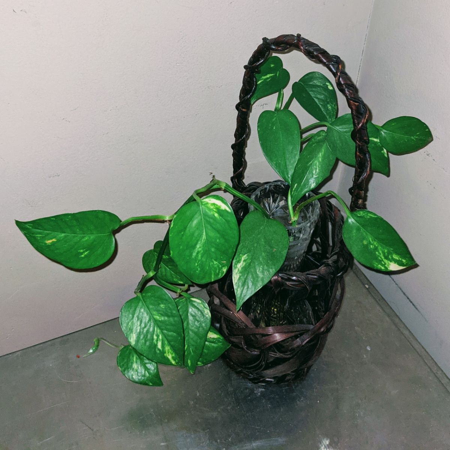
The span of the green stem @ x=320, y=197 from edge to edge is 5 millimeters.
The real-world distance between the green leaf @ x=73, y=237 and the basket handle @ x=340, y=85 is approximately 310 millimeters.
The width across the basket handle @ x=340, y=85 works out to 163 millimeters.
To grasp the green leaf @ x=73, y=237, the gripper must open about 58 millimeters.
